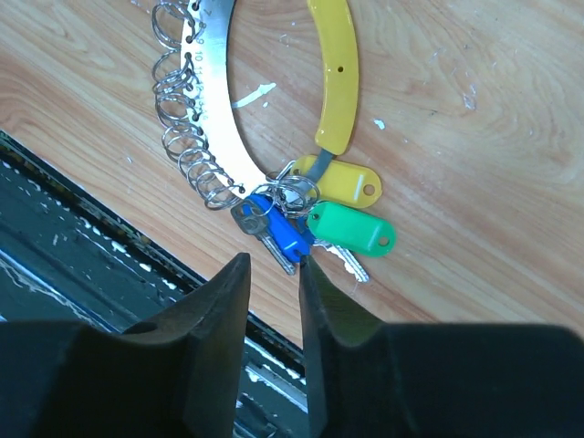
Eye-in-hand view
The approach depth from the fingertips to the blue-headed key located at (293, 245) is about 3.5 cm.
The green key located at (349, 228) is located 5.9 cm from the end effector's fingertips.
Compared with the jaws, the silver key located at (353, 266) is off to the right.
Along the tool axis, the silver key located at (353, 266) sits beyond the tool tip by 2.7 cm.
